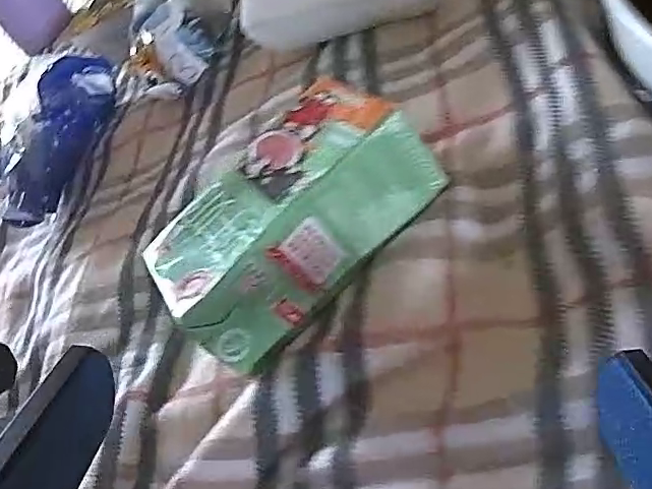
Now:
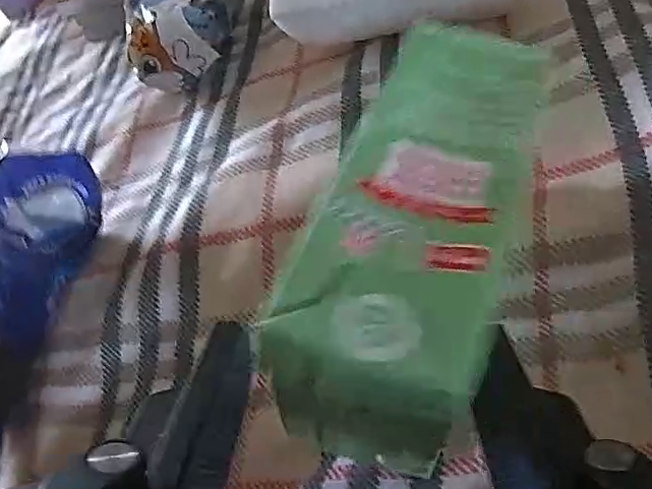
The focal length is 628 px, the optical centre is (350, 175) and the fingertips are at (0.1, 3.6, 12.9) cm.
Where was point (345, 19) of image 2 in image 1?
[303, 27]
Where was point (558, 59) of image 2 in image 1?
[468, 40]
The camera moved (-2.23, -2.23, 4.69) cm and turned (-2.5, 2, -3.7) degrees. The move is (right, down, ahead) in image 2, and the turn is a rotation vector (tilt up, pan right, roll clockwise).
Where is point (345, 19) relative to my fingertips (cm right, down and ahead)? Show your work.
Match in image 1: (303, 27)
Lens distortion: small
With the camera's turn undone = (303, 27) rotated by (2.5, -2, 3.7) degrees = (291, -6)
Shift in x = 291 - 345 = -54 px
Pixels from centre = 291 - 350 = -59 px
Depth = (focal length · move right - pixels from centre · move ahead) / shift = (628 · (-2.23) - (-59) · 4.69) / (-54) = (-1400.44 - (-276.71)) / (-54) = -1123.73 / (-54) = 20.8 cm
Right of the camera ≈ -0.2 cm
Down from the camera ≈ -5.3 cm
Offset = (right, down, depth) - fingertips = (-0.2, -5.3, 20.8) - (0.1, 3.6, 12.9) = (-0.3, -8.9, 7.9) cm
Would closing now pinch that exact spot? no
